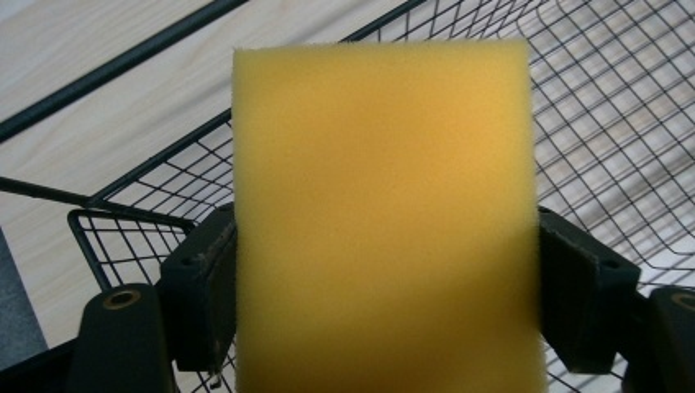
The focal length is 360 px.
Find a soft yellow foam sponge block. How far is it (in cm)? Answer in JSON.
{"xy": [387, 274], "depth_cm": 7.1}
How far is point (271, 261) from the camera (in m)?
0.073
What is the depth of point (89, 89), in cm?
8.3
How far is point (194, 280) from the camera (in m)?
0.061
